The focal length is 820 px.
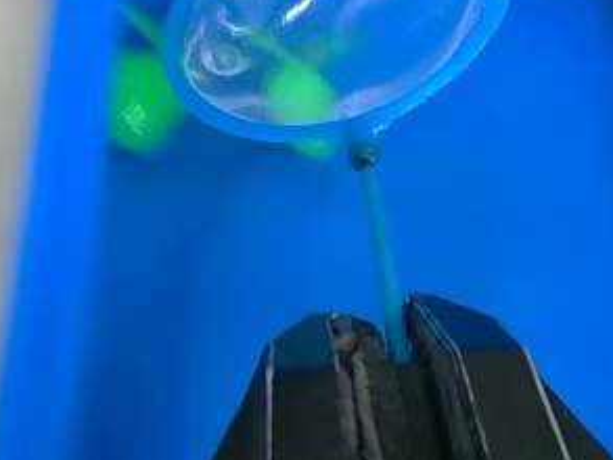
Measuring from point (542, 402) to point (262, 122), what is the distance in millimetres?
121

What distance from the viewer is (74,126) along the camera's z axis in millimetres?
165

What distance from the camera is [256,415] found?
0.07 m

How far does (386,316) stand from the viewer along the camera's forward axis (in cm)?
11.9

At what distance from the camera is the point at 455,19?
0.596 feet

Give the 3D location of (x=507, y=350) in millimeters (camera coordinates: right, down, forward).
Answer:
(18, 11, 72)

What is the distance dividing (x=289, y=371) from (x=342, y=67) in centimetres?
12.1

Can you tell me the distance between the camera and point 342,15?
18.6cm

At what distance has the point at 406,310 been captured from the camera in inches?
3.48

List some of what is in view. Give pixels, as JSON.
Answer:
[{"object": "net", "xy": [339, 7]}]

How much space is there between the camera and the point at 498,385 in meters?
0.07

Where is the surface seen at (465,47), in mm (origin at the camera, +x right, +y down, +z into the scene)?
(34, -39, 180)

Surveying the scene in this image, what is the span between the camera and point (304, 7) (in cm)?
18.5
